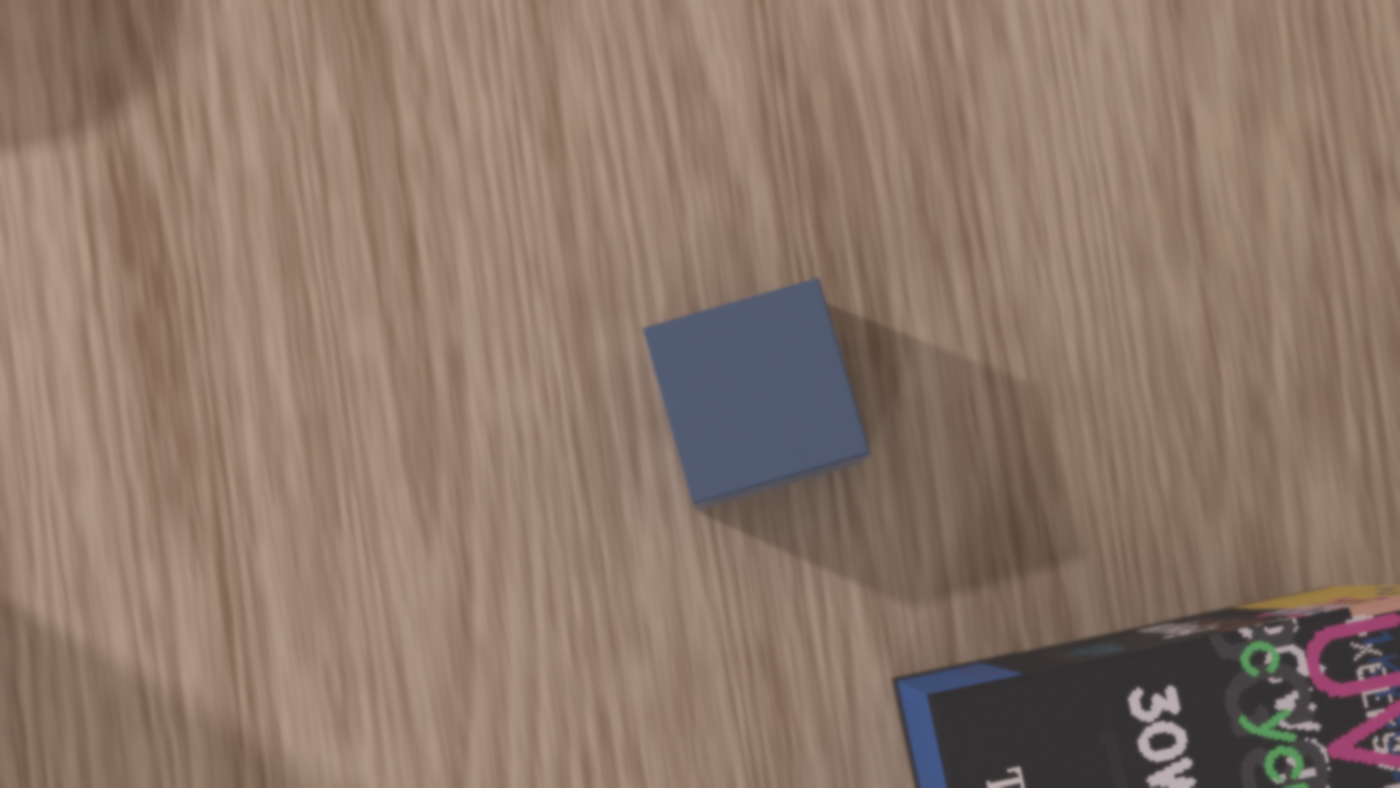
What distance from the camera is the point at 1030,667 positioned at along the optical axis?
0.339 metres

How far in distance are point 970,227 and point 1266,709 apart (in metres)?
0.107

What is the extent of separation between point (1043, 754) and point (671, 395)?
83 mm

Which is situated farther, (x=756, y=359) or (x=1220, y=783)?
(x=756, y=359)

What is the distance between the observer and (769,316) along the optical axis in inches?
14.82

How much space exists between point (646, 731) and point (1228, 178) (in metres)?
0.122

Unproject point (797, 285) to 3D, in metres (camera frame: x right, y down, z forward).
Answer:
(0.014, -0.015, 0.377)

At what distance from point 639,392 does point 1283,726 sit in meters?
0.121

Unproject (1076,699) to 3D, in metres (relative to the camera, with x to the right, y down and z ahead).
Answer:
(0.046, 0.037, 0.323)

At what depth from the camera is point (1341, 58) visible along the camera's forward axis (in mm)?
405

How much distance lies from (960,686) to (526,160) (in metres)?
0.122

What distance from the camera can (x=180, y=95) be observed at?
40.7cm

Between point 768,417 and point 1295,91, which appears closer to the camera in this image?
point 768,417

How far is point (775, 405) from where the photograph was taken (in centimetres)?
37.5

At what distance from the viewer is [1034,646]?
0.398 meters

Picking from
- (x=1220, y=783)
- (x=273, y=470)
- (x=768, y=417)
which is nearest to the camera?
(x=1220, y=783)

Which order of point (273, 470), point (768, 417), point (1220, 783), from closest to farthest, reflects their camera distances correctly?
point (1220, 783), point (768, 417), point (273, 470)

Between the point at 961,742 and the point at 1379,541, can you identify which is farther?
the point at 1379,541

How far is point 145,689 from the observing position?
1.311 feet

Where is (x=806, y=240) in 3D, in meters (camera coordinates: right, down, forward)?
(0.016, -0.023, 0.404)

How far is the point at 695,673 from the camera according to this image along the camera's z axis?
0.399 meters

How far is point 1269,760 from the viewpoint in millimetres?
322
